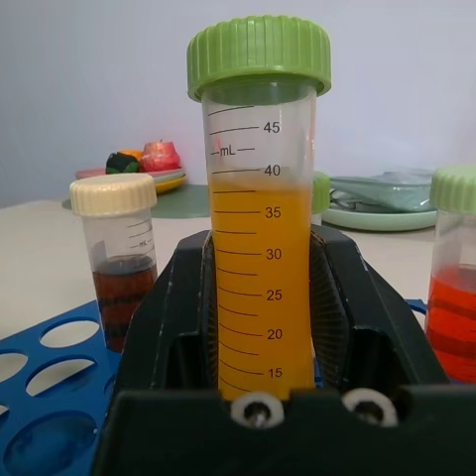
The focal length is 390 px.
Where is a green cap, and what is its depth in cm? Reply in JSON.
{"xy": [253, 45], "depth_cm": 7.7}
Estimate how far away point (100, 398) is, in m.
0.143
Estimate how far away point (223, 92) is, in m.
0.084
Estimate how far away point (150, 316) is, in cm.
6.8
